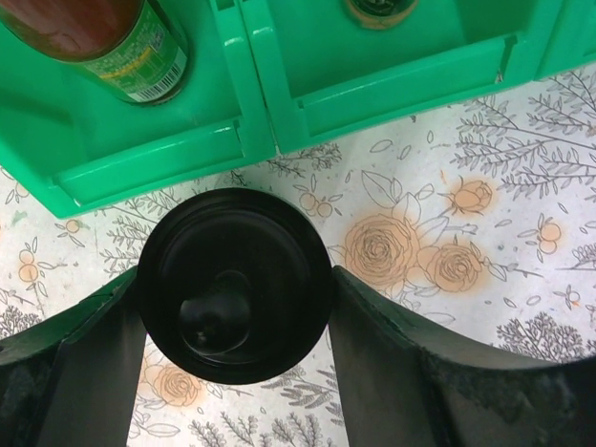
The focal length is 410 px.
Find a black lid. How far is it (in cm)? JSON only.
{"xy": [234, 269], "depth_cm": 12.1}
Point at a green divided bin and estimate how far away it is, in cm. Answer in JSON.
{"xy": [302, 78], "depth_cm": 22.6}
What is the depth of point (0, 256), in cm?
25.6
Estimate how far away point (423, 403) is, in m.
0.066
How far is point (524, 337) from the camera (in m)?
0.223
